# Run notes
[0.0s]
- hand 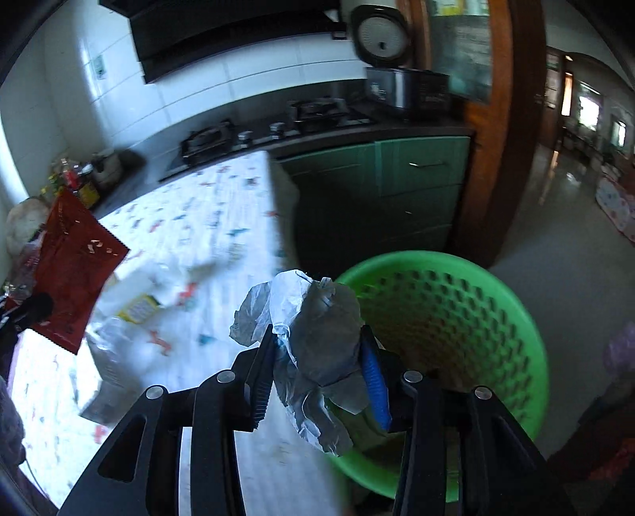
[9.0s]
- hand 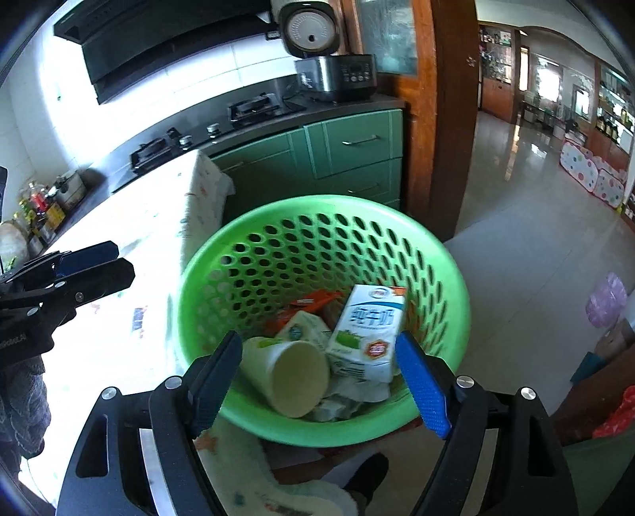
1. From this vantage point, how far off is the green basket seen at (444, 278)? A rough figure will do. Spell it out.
Twenty-one centimetres.
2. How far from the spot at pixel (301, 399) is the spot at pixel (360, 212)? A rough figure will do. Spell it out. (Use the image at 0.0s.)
Eighty centimetres.
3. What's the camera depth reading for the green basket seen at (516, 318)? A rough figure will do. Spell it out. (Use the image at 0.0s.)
Twenty-two centimetres.
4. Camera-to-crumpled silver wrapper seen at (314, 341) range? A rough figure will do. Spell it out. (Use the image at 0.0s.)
Nine centimetres.
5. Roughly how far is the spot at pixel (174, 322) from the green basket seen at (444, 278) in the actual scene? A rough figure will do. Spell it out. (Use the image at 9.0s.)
Twenty-five centimetres.
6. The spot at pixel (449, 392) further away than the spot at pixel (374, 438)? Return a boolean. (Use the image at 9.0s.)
False
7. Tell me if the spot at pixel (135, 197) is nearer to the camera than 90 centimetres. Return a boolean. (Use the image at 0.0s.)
True
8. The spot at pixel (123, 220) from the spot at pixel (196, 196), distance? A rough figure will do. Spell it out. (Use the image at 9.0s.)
Eighteen centimetres.
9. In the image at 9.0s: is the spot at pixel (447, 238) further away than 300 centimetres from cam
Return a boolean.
False
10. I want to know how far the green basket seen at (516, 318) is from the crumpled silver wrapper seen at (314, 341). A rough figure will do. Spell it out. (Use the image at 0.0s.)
Twenty-seven centimetres.
